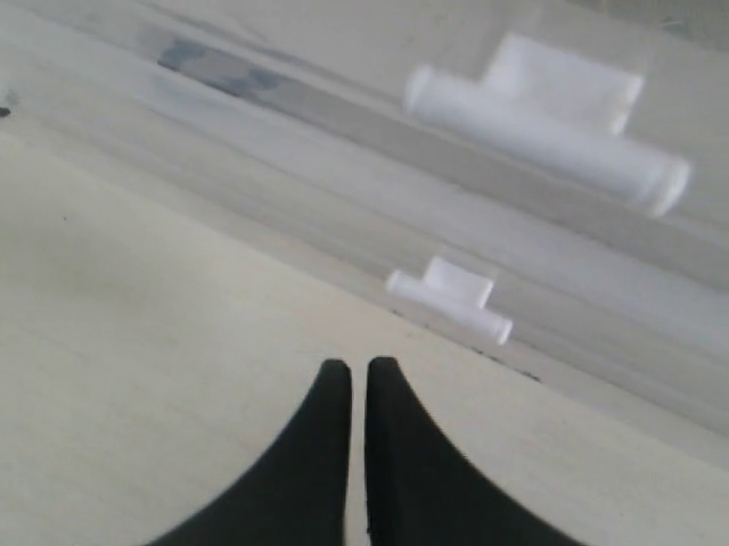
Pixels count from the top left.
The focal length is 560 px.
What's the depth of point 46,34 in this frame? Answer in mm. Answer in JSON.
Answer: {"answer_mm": 115}
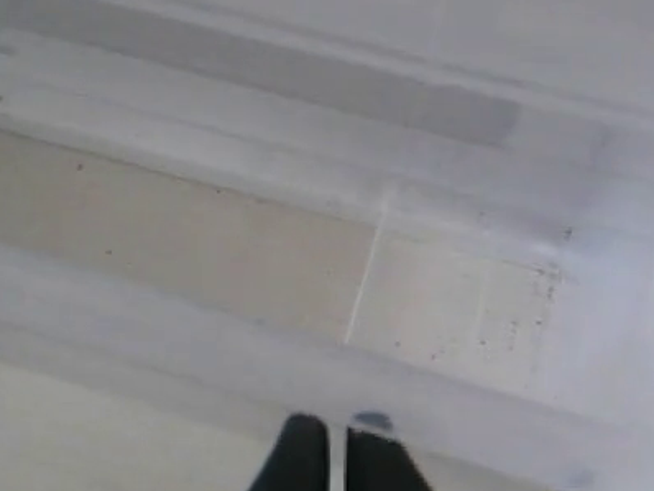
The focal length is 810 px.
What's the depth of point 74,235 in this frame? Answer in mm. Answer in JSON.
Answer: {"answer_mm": 191}
